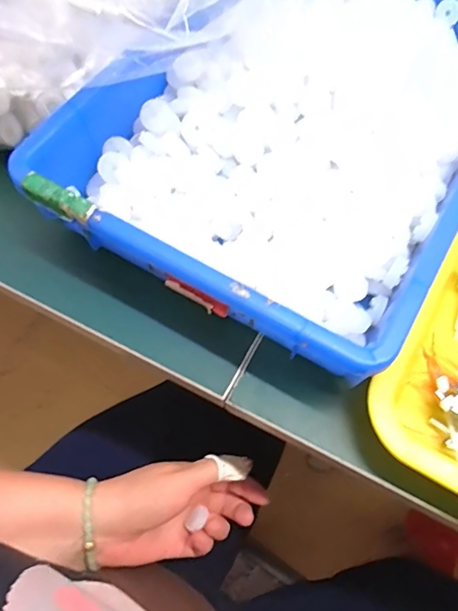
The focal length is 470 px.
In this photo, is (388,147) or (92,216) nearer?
(92,216)

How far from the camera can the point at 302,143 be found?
33.5 cm

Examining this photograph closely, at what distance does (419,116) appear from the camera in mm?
334

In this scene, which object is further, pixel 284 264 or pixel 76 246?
pixel 76 246

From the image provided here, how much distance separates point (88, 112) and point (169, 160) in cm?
5.6

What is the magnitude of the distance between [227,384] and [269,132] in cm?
18.1

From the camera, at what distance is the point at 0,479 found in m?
0.331

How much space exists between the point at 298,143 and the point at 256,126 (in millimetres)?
32

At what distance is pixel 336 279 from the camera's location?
296mm

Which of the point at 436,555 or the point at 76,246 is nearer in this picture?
the point at 76,246

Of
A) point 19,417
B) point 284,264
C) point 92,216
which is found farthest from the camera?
point 19,417

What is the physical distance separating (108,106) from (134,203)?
0.064 m

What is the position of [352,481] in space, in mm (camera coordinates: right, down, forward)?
(261, 372, 942)

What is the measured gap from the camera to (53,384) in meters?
1.039

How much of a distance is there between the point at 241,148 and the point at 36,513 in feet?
0.950

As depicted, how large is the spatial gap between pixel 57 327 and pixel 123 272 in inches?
31.42

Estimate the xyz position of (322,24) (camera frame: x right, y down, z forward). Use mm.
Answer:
(69, -201, 344)

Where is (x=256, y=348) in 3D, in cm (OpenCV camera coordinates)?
(1.9, 2.8, 30.0)

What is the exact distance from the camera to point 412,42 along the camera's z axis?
1.200 feet

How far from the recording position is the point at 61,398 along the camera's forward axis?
3.370ft

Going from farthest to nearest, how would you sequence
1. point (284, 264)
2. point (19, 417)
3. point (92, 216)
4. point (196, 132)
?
1. point (19, 417)
2. point (196, 132)
3. point (284, 264)
4. point (92, 216)

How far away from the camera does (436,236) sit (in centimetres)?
27.0

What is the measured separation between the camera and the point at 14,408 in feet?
3.366
